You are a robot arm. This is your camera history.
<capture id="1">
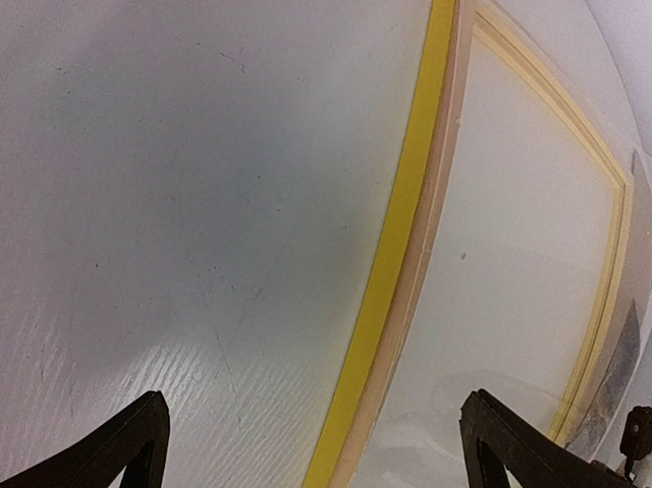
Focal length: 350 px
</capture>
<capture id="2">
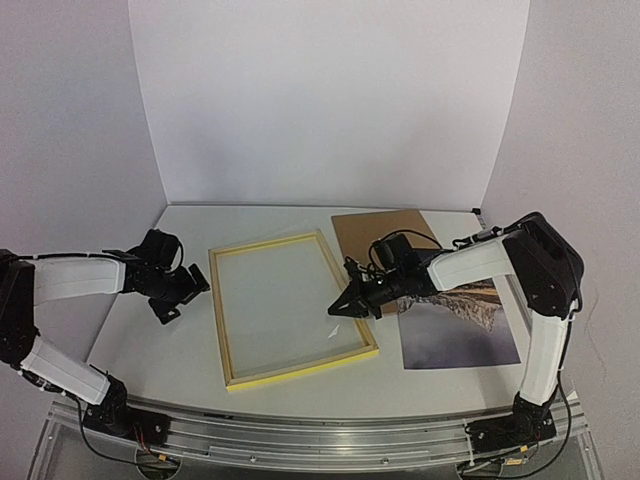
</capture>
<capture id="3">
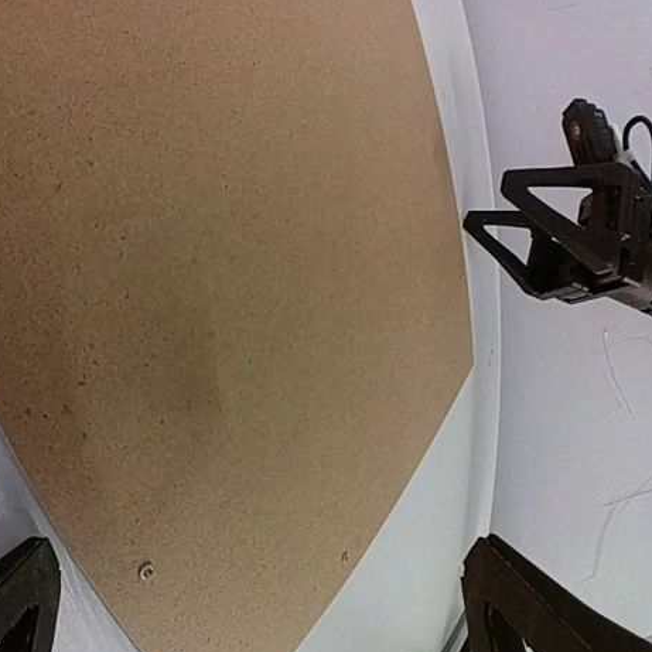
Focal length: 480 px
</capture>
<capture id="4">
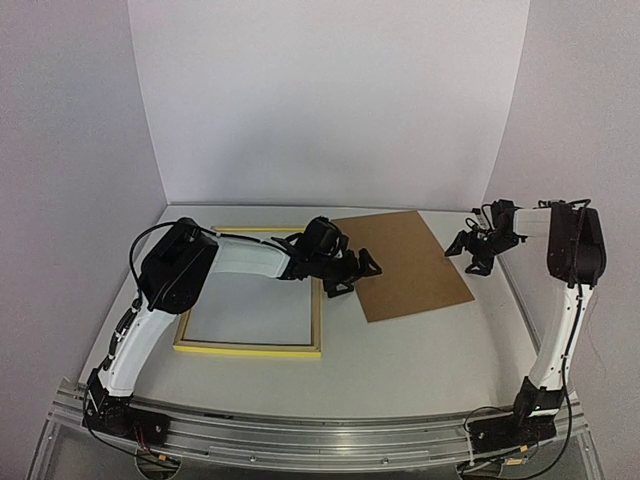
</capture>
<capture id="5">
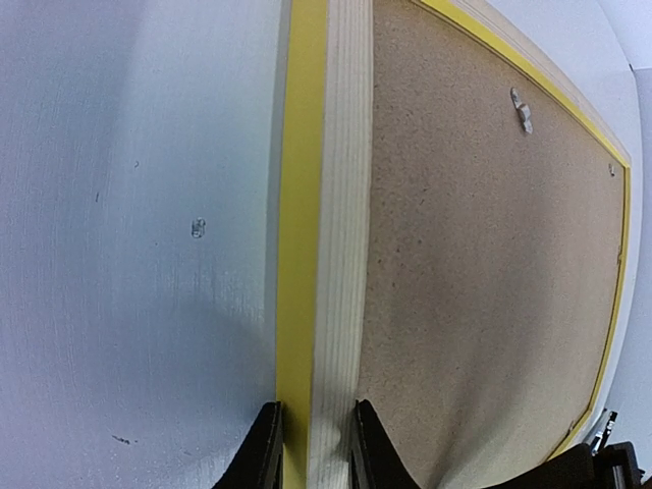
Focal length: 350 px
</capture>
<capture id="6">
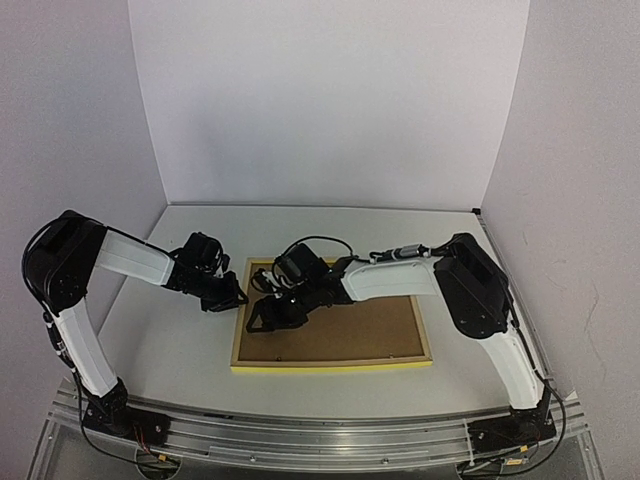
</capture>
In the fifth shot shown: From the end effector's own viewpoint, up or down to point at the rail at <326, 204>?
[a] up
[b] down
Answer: a
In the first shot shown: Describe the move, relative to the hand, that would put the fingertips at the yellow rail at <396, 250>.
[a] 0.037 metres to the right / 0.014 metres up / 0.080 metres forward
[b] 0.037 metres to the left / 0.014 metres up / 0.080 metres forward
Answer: a
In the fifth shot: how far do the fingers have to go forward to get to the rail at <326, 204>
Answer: 0.014 metres
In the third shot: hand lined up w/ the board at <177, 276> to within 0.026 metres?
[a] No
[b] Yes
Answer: a
